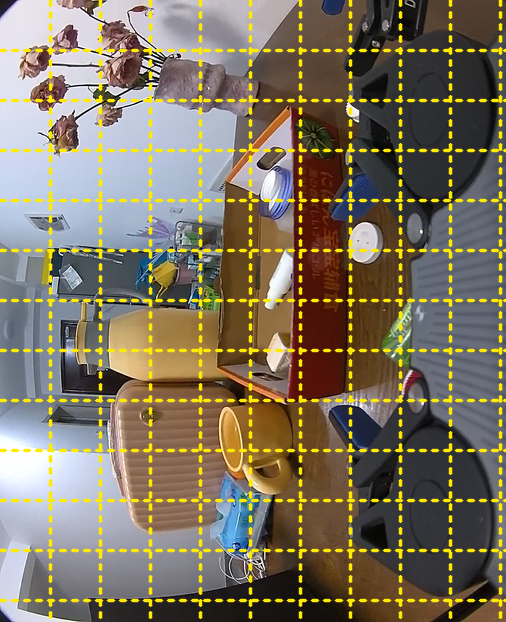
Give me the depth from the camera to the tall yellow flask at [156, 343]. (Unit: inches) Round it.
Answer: ~19 inches
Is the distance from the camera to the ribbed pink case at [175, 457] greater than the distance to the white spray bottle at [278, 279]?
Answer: yes
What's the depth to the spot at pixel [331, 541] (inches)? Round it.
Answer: ~11 inches
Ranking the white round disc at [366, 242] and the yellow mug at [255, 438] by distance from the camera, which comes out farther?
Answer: the yellow mug
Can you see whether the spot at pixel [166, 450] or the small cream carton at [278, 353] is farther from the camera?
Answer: the spot at pixel [166, 450]
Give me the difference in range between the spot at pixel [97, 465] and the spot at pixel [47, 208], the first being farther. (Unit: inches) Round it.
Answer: ~22 inches
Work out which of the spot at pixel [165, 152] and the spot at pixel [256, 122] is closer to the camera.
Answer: the spot at pixel [256, 122]
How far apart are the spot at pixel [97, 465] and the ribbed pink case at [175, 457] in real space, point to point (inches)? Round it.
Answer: ~97 inches
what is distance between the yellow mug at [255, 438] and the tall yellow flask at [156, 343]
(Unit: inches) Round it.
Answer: ~9 inches
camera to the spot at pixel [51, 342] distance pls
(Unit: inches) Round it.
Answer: ~147 inches
